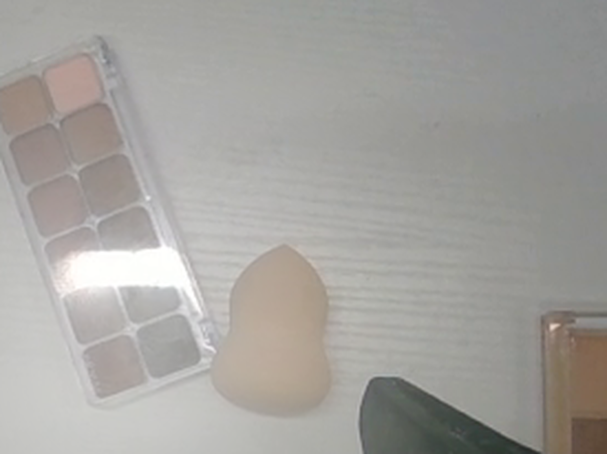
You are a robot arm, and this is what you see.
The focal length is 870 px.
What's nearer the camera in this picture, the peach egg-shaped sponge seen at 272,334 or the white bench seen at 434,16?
The peach egg-shaped sponge.
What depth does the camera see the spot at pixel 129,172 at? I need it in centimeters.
31 centimetres.
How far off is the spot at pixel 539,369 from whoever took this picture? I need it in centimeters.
30 centimetres.
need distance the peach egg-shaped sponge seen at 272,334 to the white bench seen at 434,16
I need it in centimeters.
13 centimetres.
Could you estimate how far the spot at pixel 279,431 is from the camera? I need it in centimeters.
30 centimetres.
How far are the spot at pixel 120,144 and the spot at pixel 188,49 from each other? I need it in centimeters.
4 centimetres.
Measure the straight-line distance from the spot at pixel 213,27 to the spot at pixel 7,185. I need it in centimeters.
10 centimetres.
